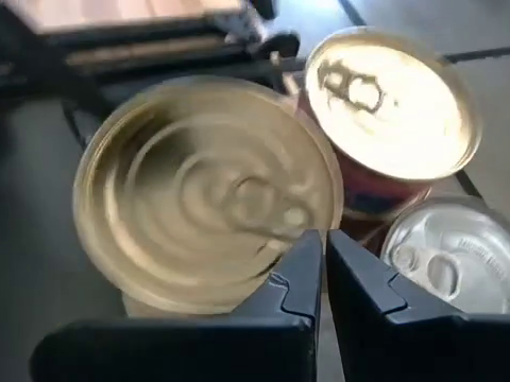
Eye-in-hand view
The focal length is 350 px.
required jaw opening for the lid at (387, 93) (millimetres) ... 95
